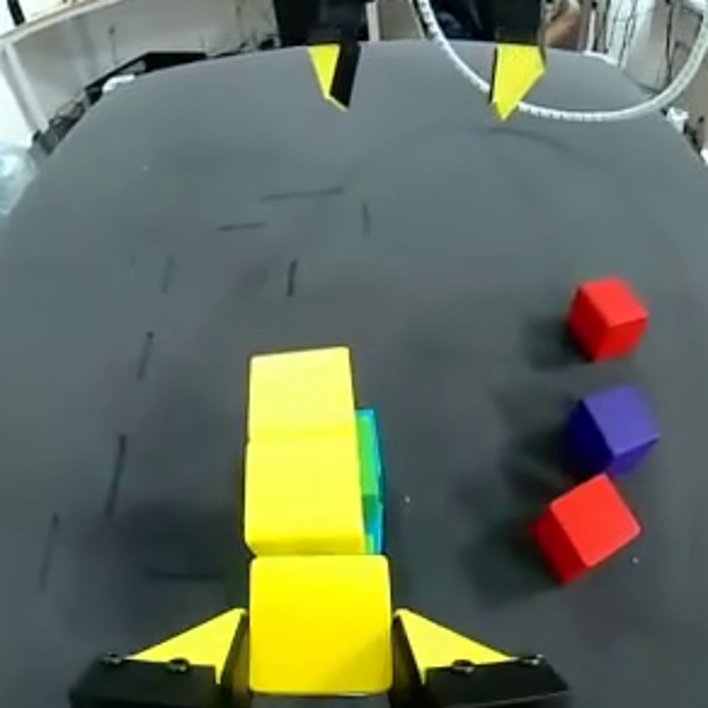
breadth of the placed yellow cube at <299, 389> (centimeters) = 3.0
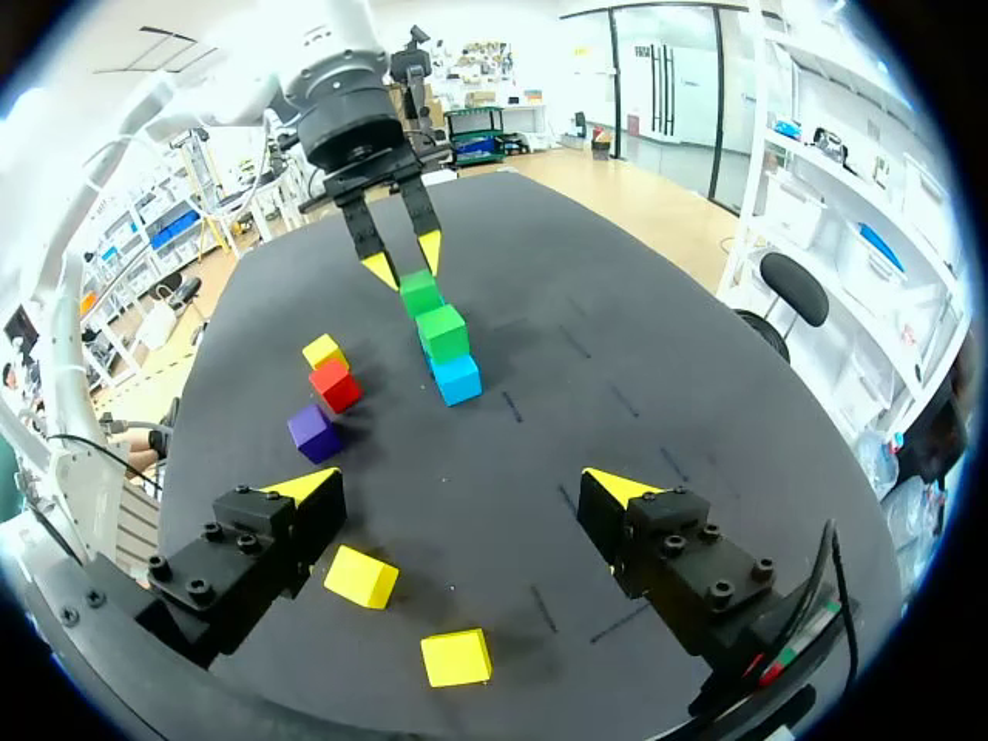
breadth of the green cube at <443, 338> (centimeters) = 3.3
